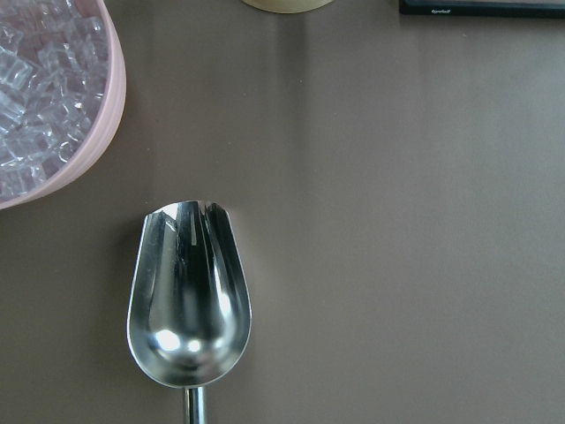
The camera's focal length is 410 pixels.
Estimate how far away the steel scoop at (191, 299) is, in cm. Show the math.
Physical size ≈ 14.6 cm
Opposite edges: (180, 387), (204, 202)
Apparent size = √((204 - 180)² + (387 - 202)²) = 187 px
Distance from the camera = focal length · physical size / apparent size = 410 · 14.6 / 187 = 32.0 cm
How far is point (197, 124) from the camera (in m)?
0.356
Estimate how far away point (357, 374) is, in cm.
34.9
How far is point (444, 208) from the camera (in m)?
0.350
